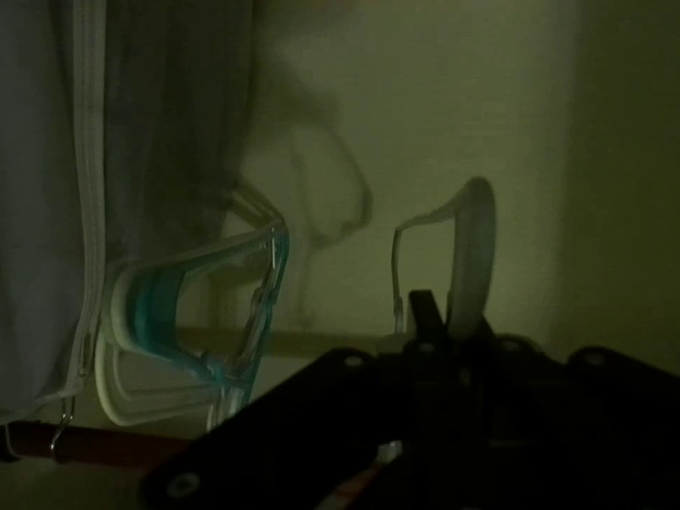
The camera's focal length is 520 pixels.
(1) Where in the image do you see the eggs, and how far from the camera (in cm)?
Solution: I can't spot any eggs.
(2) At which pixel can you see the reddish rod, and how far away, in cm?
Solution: (107,444), 47.9 cm
